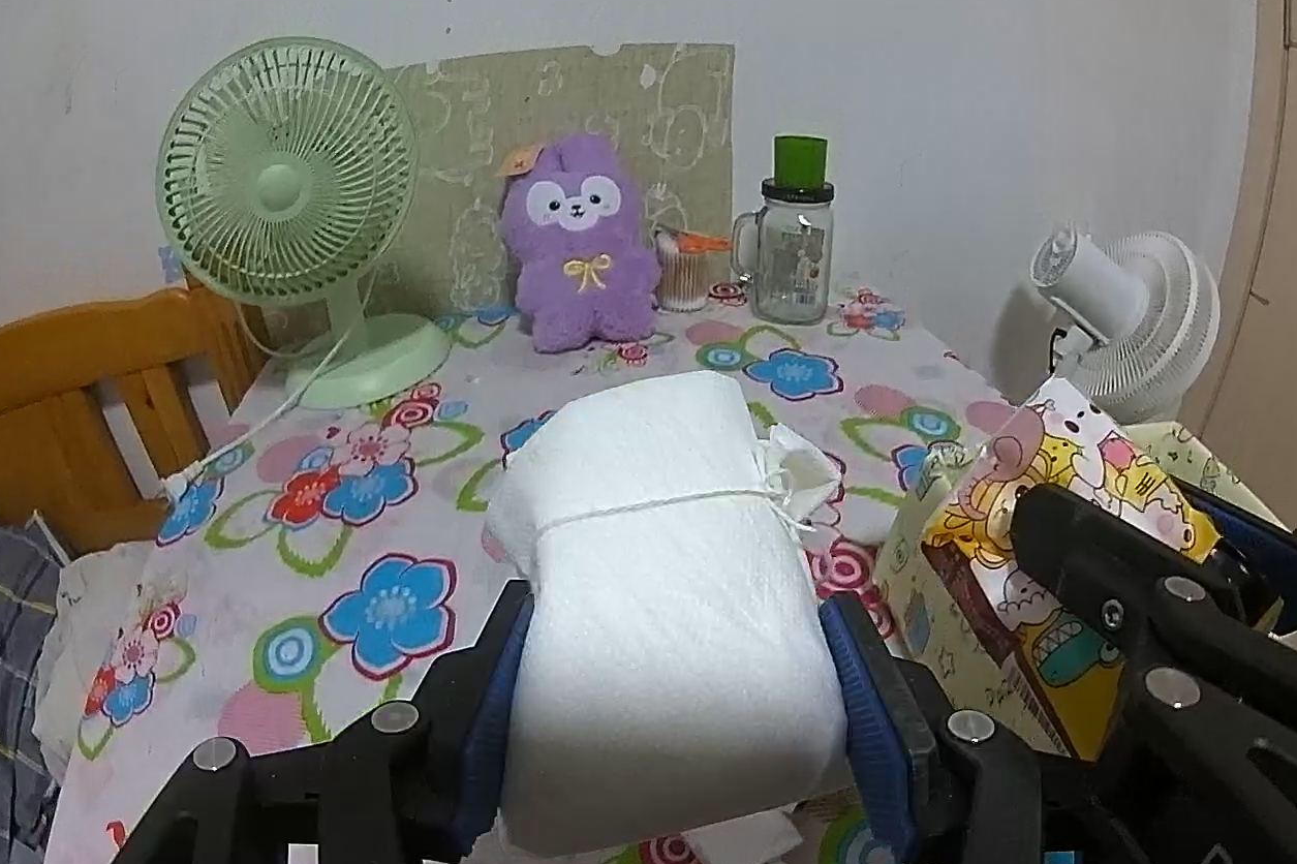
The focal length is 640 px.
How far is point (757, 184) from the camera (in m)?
0.690
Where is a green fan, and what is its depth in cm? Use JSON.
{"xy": [288, 157], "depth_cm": 35.9}
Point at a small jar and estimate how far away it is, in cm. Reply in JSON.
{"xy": [782, 245], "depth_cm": 59.4}
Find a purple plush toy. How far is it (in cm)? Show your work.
Location: (569, 222)
Endpoints: (514, 255), (639, 230)
Size in pixels = √((639 - 514)² + (255 - 230)²) = 127 px
Actual size ≈ 12.2 cm
Distance = focal length × actual size / size in pixels = 640 × 12.2 / 127 = 61.5 cm
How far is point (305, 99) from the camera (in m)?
0.351
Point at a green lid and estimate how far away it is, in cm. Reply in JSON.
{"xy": [800, 157], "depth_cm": 55.1}
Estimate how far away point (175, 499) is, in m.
0.394
